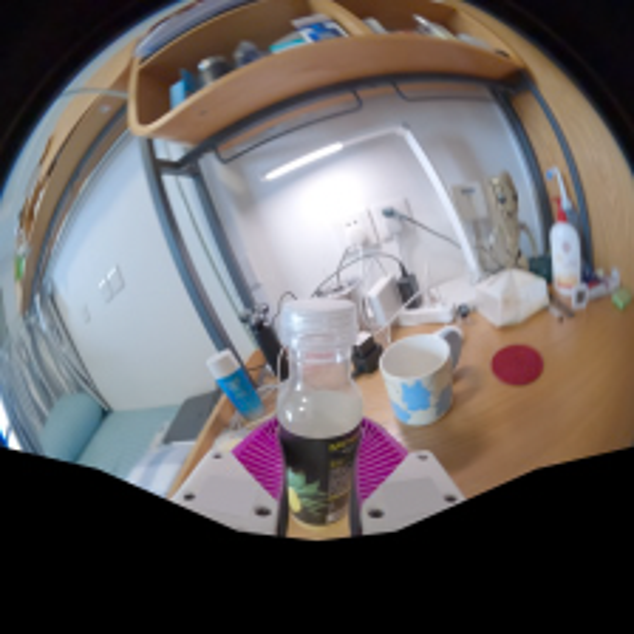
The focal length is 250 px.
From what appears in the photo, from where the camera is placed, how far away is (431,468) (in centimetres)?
7.7

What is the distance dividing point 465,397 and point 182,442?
735 millimetres

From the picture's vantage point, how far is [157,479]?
39.2 centimetres

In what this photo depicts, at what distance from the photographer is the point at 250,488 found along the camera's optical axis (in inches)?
2.70

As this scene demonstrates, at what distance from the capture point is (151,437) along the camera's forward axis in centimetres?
66.3

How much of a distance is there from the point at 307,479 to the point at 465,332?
600mm

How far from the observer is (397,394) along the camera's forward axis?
0.37 meters

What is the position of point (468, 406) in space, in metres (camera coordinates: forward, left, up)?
(0.363, -0.270, -0.163)

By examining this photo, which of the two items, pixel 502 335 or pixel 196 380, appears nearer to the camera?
pixel 502 335

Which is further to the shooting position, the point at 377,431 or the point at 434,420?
the point at 434,420

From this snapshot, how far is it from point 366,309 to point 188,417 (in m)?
0.69

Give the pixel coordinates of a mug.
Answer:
(417, 375)

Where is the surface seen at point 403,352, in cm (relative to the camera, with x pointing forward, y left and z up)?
(42.5, -15.3, -6.6)

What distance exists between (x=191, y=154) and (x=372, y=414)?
0.85 m

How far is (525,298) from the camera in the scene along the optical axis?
1.517ft

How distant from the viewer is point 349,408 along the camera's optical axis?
10.7 cm

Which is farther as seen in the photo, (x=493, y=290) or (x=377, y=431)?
(x=493, y=290)

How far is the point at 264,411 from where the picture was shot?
0.53 metres

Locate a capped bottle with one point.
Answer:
(321, 425)
